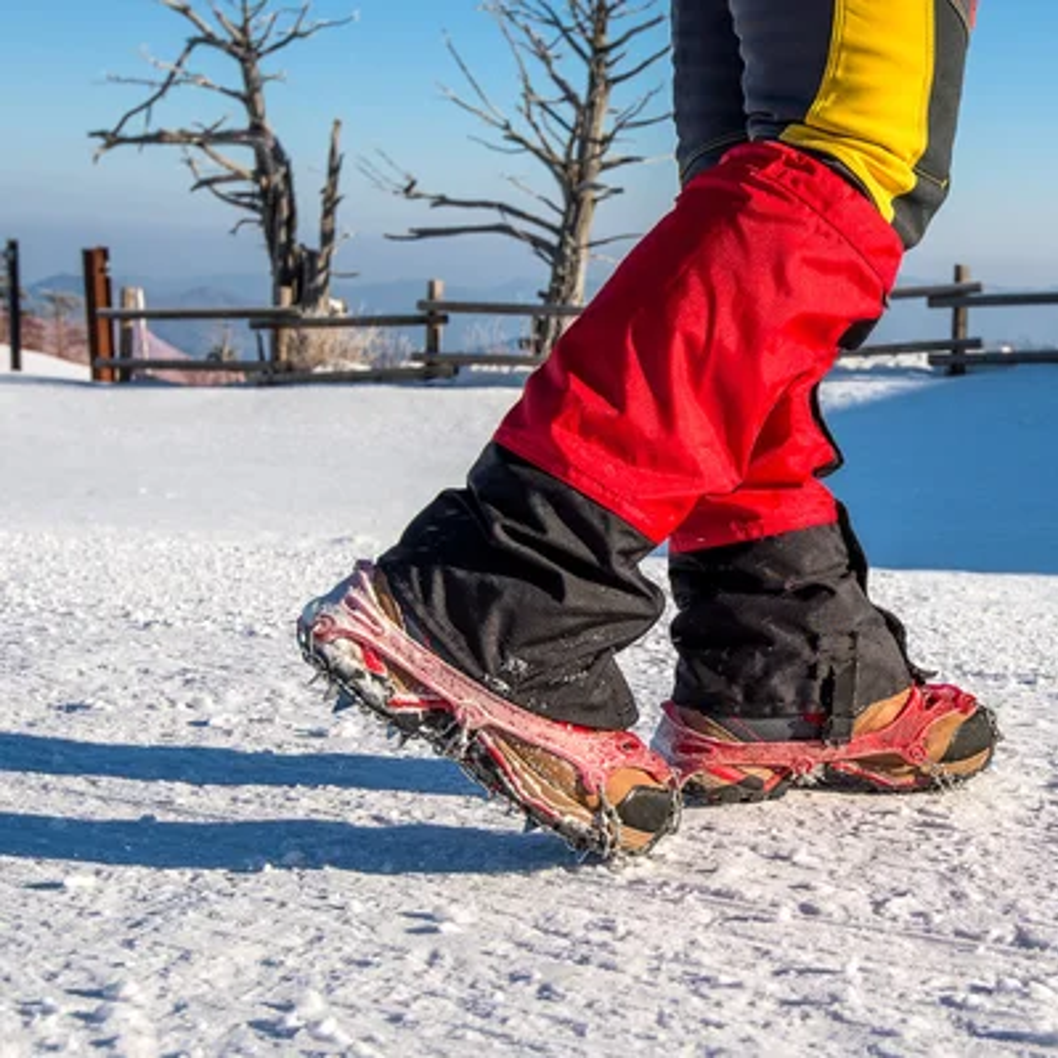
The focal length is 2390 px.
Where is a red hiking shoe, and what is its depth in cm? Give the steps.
Location: (489, 727)
Endpoints: (303, 613), (666, 833)
Size in the image = √((666 − 303)² + (833 − 613)²) = 424 px
Real size ≈ 27.8 cm
Distance = focal length × real size ÷ size in the image = 2390 × 27.8 ÷ 424 = 156.7 cm
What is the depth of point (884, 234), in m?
1.656
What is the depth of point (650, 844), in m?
1.613
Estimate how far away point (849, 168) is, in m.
1.634
